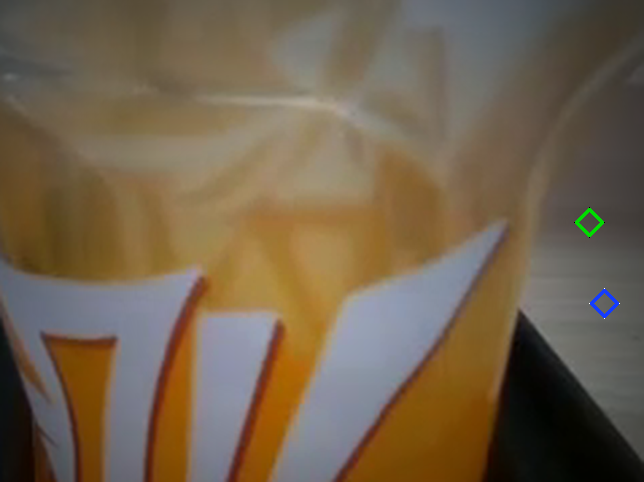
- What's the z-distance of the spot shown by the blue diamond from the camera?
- Close to 28.6 cm.
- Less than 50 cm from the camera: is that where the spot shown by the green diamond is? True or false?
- True
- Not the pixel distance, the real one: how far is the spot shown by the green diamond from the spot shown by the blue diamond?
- My estimate is 4.7 cm.
